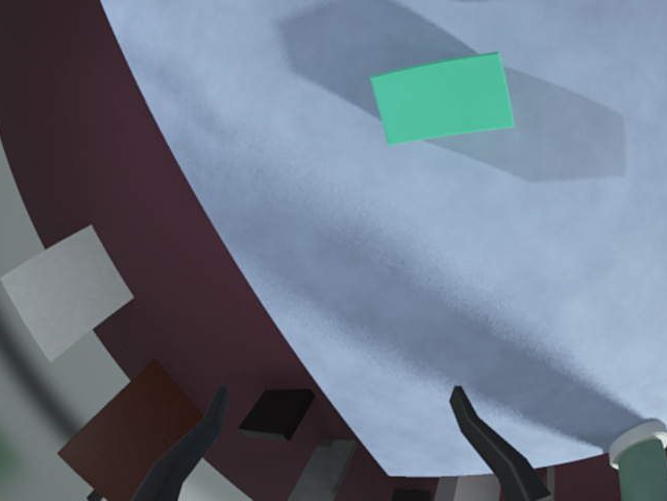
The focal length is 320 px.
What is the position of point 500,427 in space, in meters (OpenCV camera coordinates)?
(0.197, 0.205, 0.303)

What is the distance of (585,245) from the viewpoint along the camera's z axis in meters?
0.19

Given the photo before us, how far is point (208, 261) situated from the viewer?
5.455ft

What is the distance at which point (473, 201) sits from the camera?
216 mm

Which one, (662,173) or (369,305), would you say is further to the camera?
(369,305)

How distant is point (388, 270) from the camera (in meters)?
0.27

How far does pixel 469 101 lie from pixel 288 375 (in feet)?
6.38

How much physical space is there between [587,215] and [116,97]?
2.05m

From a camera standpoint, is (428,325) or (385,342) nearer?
(428,325)

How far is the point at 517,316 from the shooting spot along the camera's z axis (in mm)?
240

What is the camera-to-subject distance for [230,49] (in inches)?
8.91

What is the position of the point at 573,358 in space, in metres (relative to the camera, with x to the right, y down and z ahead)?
(0.226, 0.100, 0.233)

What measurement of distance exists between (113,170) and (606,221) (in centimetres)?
224.3

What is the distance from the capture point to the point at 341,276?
0.29 m

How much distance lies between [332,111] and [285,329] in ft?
0.78

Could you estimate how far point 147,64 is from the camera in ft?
0.85

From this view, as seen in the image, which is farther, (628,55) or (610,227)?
(610,227)
